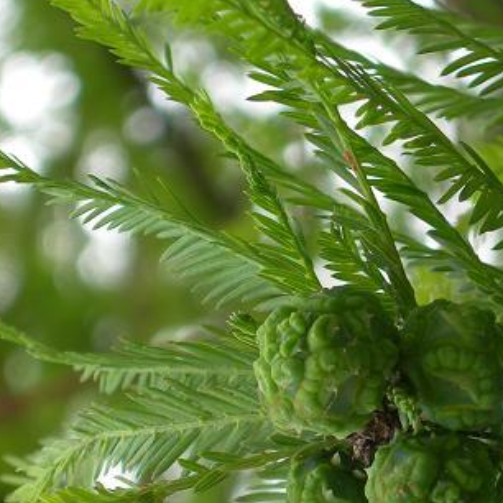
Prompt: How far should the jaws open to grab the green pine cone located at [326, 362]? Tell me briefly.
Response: Probably around 2.5 cm.

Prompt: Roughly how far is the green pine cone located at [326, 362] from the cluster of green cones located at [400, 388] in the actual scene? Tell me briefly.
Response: ~1.8 cm

